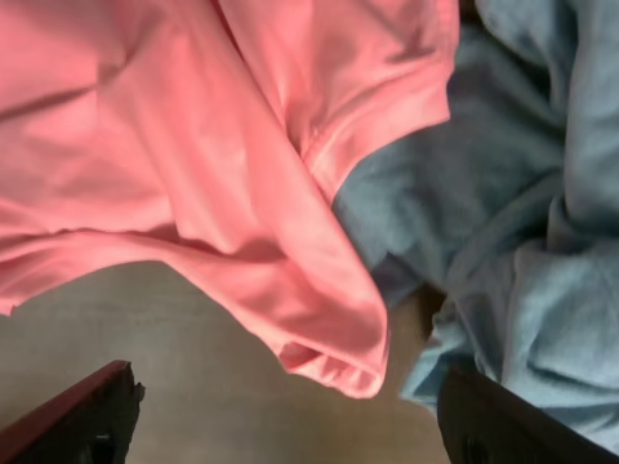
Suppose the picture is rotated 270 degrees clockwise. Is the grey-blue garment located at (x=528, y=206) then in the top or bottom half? top
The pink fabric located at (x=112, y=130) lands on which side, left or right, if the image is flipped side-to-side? right
